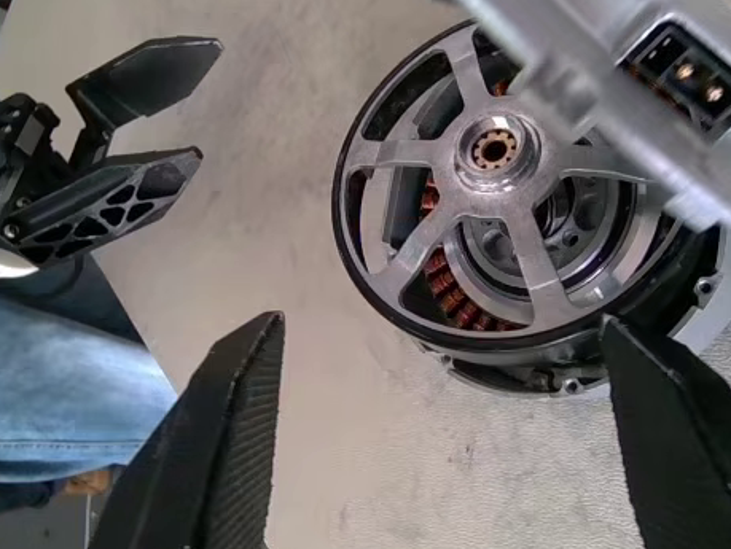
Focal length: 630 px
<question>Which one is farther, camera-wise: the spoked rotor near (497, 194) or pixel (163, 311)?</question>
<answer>The farther one is pixel (163, 311).</answer>
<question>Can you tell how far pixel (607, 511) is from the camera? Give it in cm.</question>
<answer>I'd say 17.4 cm.</answer>
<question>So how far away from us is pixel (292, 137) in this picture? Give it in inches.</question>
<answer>Pixel (292, 137) sits about 11.0 in away.</answer>
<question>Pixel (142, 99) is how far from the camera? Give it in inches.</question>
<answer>Roughly 11.6 in from the viewpoint.</answer>
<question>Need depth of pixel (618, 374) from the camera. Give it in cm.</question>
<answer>9.8 cm from the camera.</answer>
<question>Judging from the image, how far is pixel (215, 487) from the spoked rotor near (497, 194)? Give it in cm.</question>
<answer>Somewhere around 9.7 cm.</answer>
